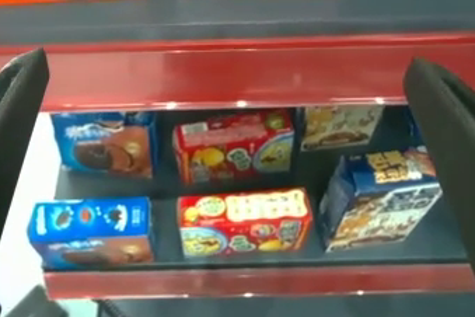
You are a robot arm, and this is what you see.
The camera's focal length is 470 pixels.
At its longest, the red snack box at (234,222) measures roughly 14.4 centimeters.
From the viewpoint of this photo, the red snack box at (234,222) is 51.0 centimeters away.
